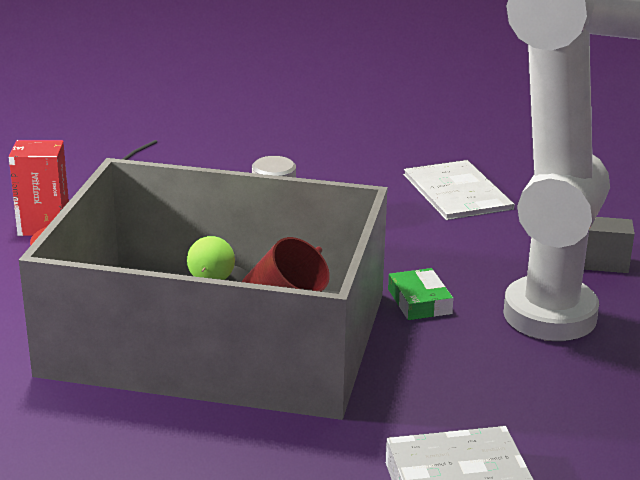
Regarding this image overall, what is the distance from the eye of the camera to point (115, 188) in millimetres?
1752

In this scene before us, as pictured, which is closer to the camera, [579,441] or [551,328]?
[579,441]

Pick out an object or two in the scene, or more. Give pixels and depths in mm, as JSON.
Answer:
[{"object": "book", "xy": [458, 190], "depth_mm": 2031}]

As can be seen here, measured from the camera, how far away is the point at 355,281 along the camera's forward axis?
4.835 ft

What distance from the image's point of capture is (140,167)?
1728 mm

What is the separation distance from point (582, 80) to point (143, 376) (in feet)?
2.139

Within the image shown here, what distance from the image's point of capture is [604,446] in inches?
57.49

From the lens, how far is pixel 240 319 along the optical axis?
1460mm

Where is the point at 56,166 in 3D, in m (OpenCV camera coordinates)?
(-0.391, -0.109, 1.839)

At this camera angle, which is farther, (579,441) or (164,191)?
(164,191)

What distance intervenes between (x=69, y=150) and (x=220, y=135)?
0.270 m

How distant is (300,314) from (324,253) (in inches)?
11.88

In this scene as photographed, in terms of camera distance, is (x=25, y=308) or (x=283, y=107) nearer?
(x=25, y=308)

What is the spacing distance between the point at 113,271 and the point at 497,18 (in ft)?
5.313

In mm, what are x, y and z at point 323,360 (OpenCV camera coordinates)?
(4, 142, 1463)

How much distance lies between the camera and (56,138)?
221.5 cm

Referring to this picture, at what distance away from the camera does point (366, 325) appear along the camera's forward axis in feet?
5.313

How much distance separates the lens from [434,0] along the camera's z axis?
295.4 cm
